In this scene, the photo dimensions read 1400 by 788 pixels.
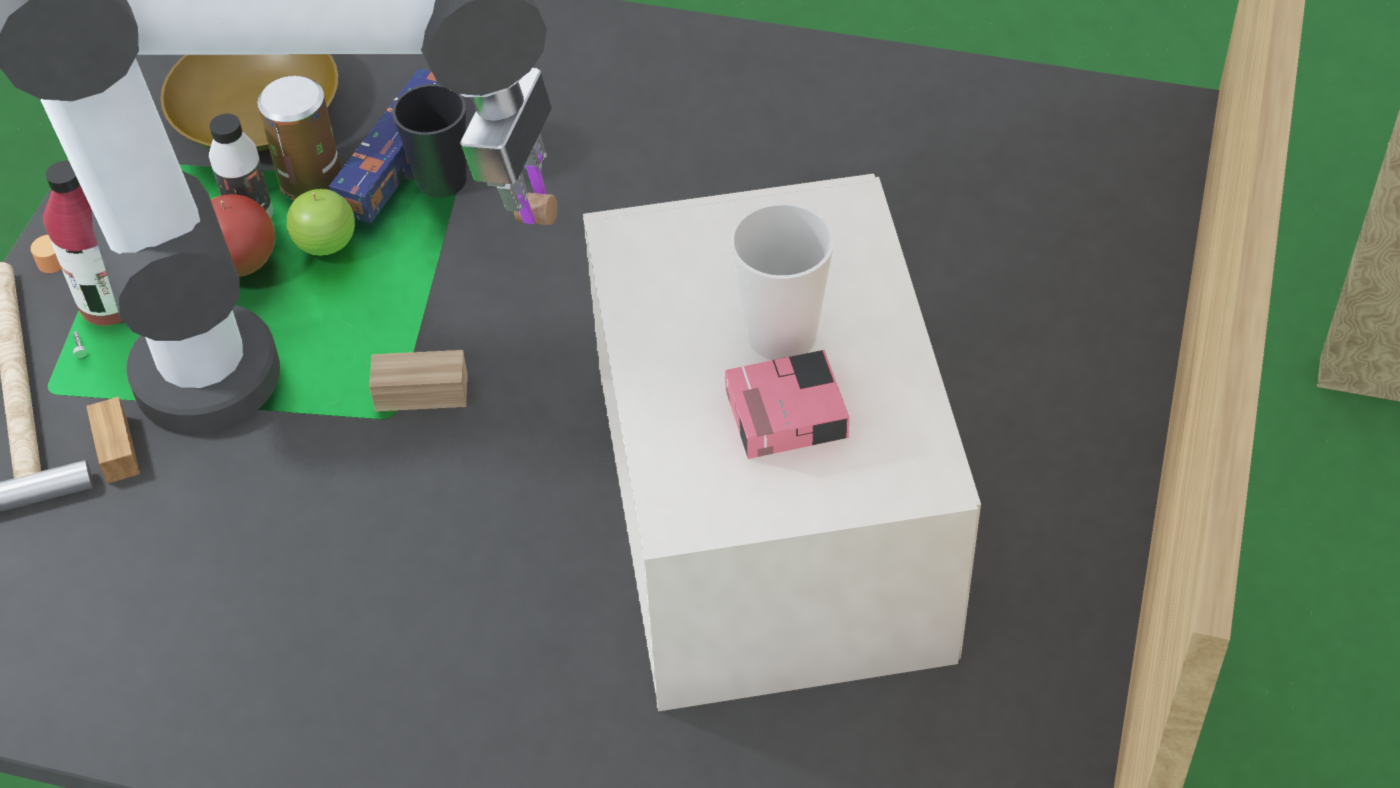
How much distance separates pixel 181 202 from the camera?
1756 mm

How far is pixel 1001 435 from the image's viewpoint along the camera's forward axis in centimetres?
189.0

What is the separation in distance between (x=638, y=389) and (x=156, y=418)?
53.4 centimetres

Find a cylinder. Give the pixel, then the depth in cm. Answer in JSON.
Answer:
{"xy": [541, 208], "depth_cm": 195.0}

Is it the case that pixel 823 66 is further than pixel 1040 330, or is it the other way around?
pixel 823 66

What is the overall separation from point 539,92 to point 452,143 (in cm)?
18.9

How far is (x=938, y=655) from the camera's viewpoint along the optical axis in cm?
172.0

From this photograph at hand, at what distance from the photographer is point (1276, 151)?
1340 mm

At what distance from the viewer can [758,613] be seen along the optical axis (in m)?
1.62

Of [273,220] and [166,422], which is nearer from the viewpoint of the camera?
[166,422]

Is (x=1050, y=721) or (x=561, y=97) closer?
(x=1050, y=721)

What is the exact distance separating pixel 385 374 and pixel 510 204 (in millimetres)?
198

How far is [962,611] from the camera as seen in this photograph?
1.67 metres

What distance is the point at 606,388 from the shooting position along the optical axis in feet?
6.33

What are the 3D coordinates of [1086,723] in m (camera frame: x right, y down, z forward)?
(0.322, 0.275, 1.696)

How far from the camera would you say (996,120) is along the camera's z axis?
2.16 metres

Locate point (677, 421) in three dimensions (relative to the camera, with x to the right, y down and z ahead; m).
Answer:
(-0.018, 0.022, 1.625)

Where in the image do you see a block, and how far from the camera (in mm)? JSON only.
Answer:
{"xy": [418, 380], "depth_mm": 1905}

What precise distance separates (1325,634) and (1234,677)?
0.15 m
